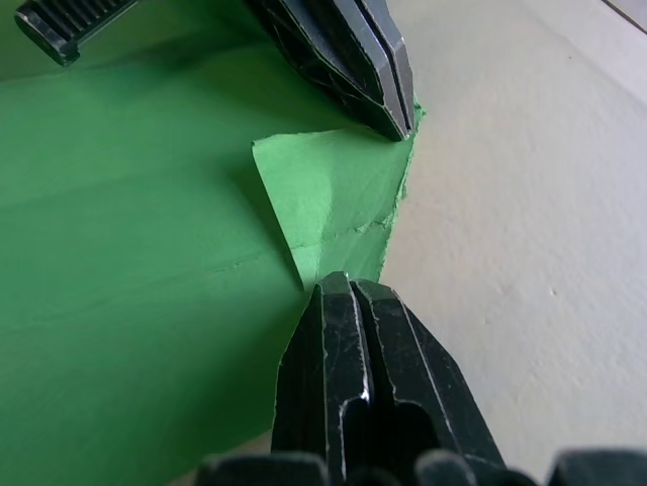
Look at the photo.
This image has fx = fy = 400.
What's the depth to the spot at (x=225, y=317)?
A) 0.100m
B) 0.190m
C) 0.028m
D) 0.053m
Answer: A)
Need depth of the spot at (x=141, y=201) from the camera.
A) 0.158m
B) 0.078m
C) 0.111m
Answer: C)
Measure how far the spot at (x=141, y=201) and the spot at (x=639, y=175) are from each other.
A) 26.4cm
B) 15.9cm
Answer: B)
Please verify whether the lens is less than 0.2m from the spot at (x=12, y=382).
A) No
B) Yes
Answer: B)
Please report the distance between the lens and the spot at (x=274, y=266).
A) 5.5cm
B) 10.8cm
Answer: B)
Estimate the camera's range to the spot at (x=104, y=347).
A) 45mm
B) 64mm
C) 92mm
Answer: C)
